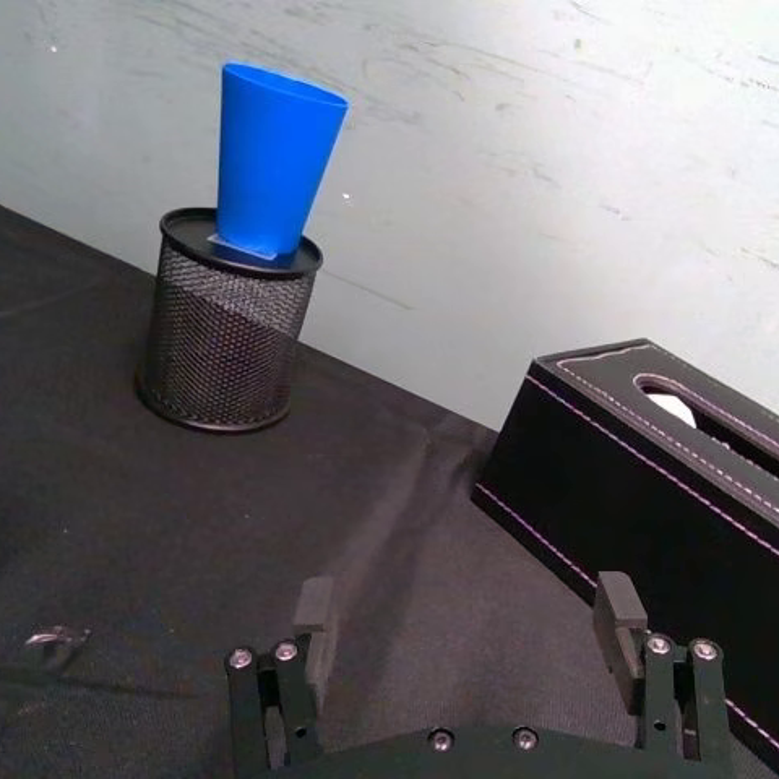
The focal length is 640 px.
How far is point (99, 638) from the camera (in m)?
0.227
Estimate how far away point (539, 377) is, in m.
0.325
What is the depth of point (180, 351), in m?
0.327
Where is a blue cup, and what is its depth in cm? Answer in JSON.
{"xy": [281, 122], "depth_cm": 29.6}
